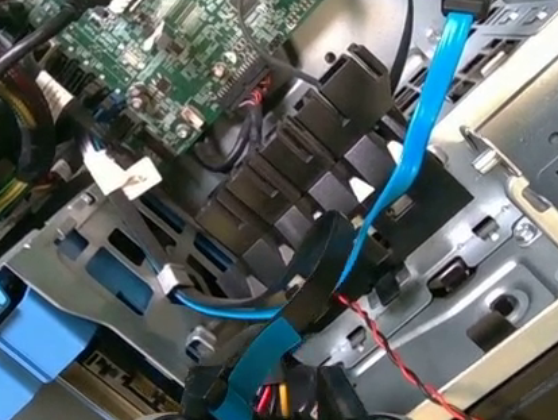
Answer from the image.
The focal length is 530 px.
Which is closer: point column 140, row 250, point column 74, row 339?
Point column 74, row 339.

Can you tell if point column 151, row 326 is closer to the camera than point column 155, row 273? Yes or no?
Yes.

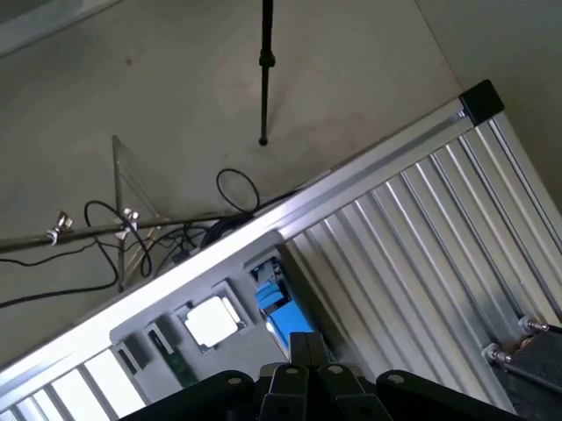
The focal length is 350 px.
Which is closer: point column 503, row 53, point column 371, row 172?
Point column 371, row 172.

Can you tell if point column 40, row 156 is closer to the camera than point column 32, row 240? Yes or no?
No.

